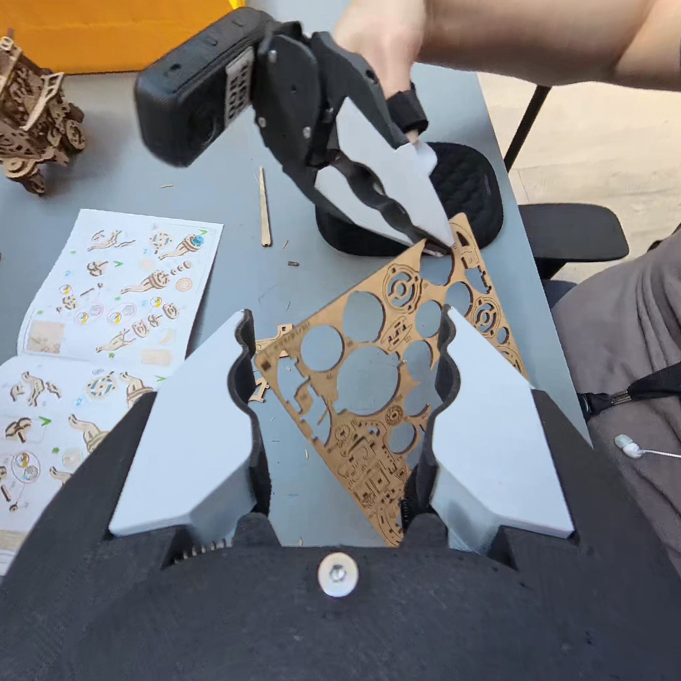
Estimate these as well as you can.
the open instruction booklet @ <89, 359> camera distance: 290 millimetres
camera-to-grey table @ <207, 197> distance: 346 millimetres
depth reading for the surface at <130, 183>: 350 millimetres
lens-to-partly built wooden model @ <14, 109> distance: 297 millimetres
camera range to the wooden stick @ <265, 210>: 337 millimetres
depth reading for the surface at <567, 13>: 252 millimetres
